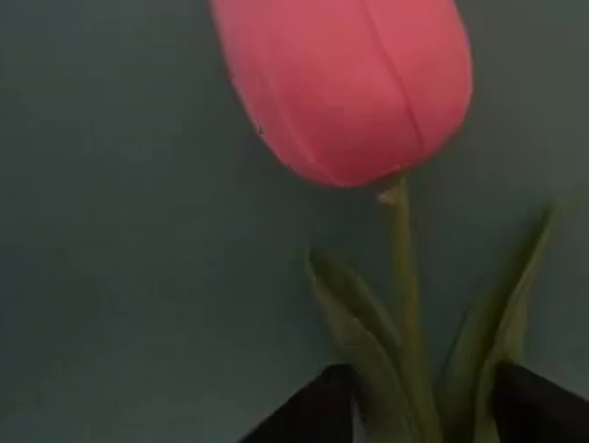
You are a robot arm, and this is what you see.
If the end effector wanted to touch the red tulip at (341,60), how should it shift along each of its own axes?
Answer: Shift 0.014m to the left, 0.058m up and 0.022m back.
